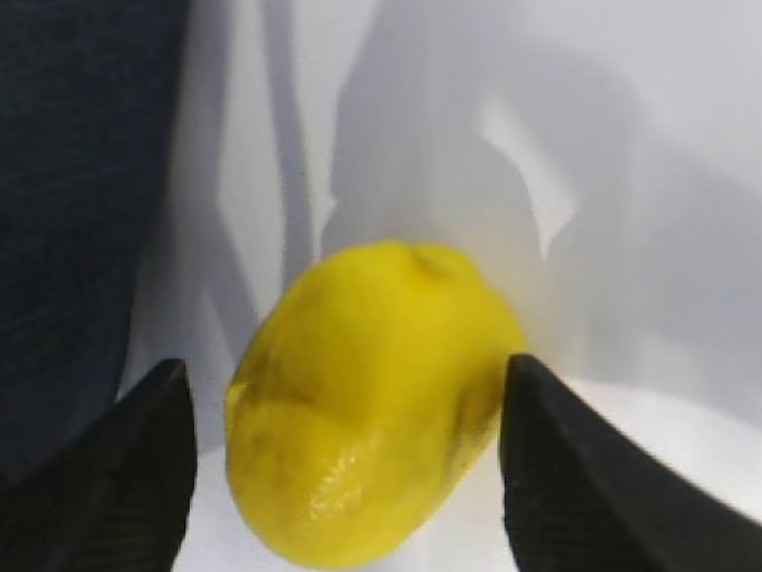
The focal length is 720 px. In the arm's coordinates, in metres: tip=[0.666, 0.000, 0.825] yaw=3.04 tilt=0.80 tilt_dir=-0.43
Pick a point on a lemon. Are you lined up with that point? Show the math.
Lemon: at (369, 400)
Going straight down, the gripper lands at: (343, 406)
Gap right in the picture ≈ 0.003 m
Gap up in the picture ≈ 0.001 m
Picture right, in the arm's axes = (cos(yaw), sin(yaw)) = (cos(3.04), sin(3.04)) = (-0.995, 0.101)
Picture up, in the arm's axes = (-sin(yaw), cos(yaw)) = (-0.101, -0.995)
Move = gap right × picture right + gap up × picture up = 0.003 × (-0.995, 0.101) + 0.001 × (-0.101, -0.995) = (-0.003, -0.001) m
Goal = tip + move = (0.666, 0.000) + (-0.003, -0.001) = (0.663, -0.001) m
Distance to move = √((-0.003)² + (-0.001)²) = 0.003 m
Lined up (within 0.02 m)? 0.003 < 0.02, so yes
